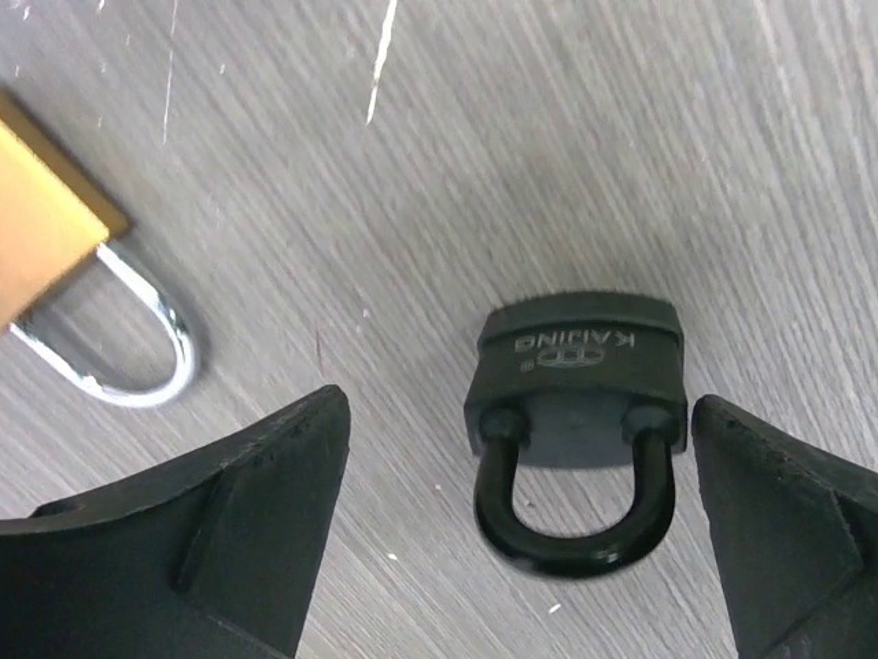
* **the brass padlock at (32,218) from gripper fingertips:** 5.9 inches
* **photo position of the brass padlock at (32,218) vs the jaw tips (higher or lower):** Higher
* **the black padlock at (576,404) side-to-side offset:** Right by 0.6 inches
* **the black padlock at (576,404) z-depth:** 5.4 inches
